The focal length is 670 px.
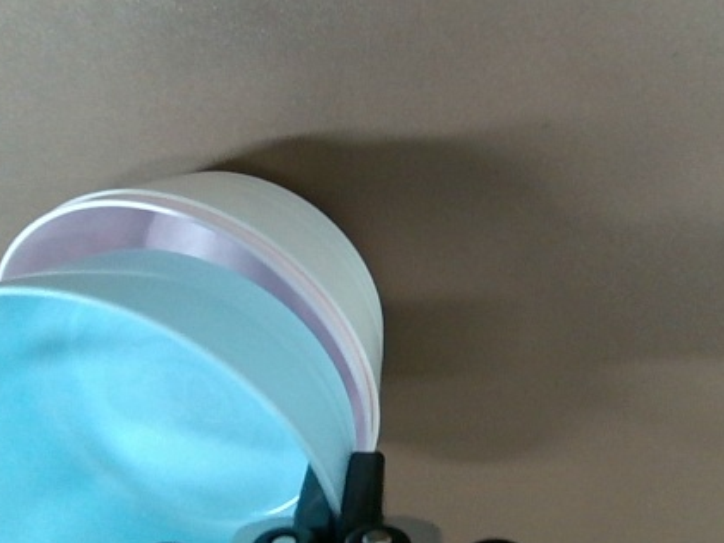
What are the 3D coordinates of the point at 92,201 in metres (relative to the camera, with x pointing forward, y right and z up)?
(0.175, -0.070, 0.018)

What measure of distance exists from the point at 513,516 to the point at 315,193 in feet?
0.465

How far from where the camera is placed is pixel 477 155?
0.187 metres

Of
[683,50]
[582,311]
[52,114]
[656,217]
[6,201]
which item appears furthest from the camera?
[6,201]

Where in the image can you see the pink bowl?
(207, 246)

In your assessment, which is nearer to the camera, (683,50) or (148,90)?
(683,50)

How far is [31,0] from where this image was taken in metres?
0.205

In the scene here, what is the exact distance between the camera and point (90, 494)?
0.194 meters

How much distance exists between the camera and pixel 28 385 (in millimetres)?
183

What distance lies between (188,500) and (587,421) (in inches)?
5.05

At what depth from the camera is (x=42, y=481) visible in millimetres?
187

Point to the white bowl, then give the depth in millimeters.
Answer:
[337,289], 178 millimeters

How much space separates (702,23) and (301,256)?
11.4cm

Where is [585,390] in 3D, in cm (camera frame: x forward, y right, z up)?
(21.3, 7.2, -3.8)

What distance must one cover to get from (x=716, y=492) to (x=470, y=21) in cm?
17.2

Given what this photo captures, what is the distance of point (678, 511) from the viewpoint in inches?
8.86

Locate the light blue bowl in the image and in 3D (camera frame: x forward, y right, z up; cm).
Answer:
(59, 433), at (19.1, -8.5, -4.5)

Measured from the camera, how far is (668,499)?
0.735 ft

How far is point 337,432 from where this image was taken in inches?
5.88

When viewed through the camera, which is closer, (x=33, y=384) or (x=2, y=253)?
(x=33, y=384)
